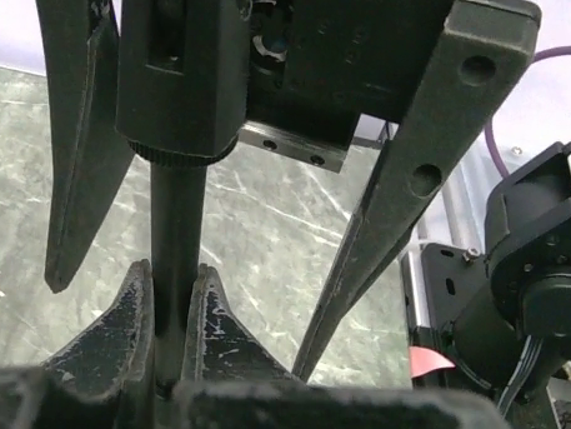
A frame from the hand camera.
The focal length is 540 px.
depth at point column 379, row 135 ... 0.608 meters
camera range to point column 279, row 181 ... 0.485 meters
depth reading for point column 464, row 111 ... 0.146 meters
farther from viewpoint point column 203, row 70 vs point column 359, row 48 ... point column 359, row 48
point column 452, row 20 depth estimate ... 0.135 meters
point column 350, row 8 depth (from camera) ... 0.148 meters
